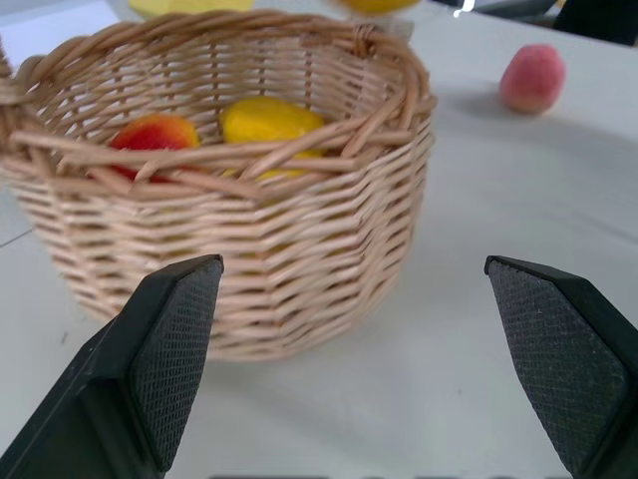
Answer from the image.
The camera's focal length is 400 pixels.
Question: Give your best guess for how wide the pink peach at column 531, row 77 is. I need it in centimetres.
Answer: The estimated width of the pink peach at column 531, row 77 is 5.8 centimetres.

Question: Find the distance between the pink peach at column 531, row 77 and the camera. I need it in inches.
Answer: The pink peach at column 531, row 77 lies at roughly 14.8 inches from the camera.

